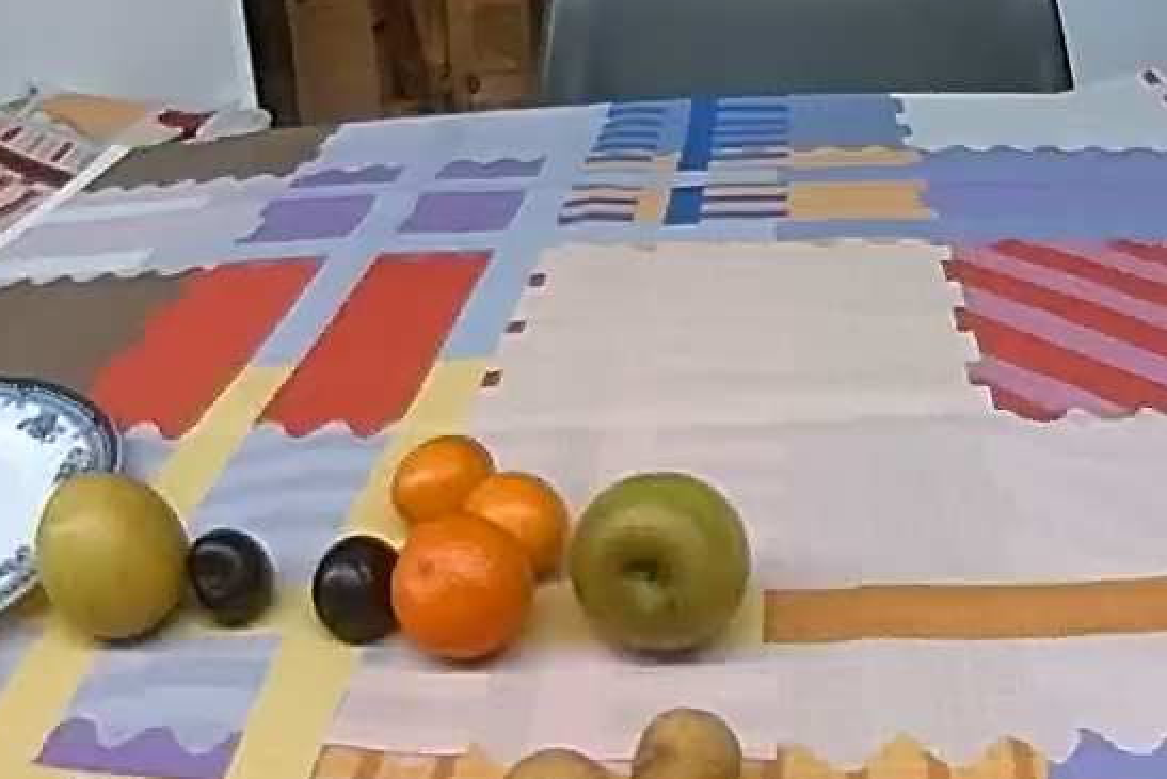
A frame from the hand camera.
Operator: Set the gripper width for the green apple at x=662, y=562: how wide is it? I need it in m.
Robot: Roughly 0.049 m.
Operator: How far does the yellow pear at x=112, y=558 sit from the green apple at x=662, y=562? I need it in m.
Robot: Roughly 0.162 m.
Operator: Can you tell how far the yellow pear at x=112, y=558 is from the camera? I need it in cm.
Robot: Roughly 35.3 cm.
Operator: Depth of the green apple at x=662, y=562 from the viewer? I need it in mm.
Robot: Roughly 341 mm.
